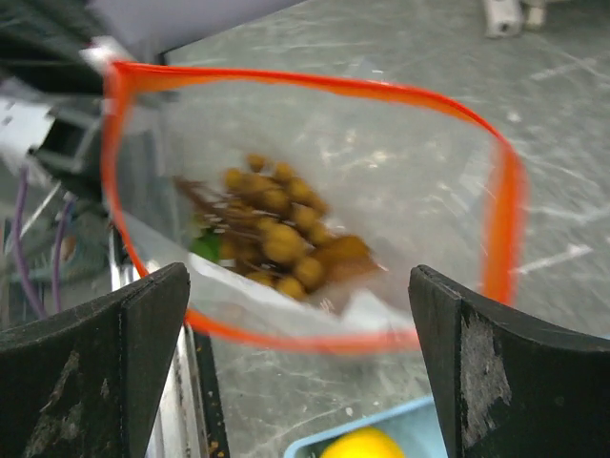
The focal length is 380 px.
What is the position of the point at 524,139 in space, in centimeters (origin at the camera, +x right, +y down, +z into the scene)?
(25.8, -10.5, 45.2)

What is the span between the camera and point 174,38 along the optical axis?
64.1 centimetres

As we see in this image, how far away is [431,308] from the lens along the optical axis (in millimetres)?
119

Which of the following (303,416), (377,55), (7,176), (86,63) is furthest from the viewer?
(7,176)

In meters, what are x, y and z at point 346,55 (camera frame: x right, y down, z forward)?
(0.050, -0.249, 0.546)

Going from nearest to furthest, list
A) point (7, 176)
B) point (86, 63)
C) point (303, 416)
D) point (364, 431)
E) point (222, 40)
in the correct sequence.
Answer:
point (86, 63)
point (364, 431)
point (303, 416)
point (222, 40)
point (7, 176)

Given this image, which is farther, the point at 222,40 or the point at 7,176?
the point at 7,176

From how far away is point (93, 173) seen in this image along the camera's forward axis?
382 millimetres

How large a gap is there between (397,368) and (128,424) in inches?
13.49

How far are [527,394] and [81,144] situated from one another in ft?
1.452

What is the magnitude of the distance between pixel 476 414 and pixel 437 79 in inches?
19.70

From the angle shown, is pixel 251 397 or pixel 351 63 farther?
pixel 351 63

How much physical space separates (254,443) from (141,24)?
0.634 metres

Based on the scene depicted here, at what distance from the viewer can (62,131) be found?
386 mm

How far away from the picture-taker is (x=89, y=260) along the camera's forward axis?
132.8 centimetres

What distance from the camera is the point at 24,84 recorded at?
0.594 ft

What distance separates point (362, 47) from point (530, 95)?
0.237 m

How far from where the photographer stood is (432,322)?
11.8 cm

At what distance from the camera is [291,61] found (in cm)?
56.1

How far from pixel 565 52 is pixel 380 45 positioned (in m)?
0.241

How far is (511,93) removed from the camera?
0.477 meters

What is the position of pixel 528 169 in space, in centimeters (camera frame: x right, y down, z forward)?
(25.5, -6.7, 43.8)

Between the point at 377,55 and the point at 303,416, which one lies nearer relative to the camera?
the point at 303,416
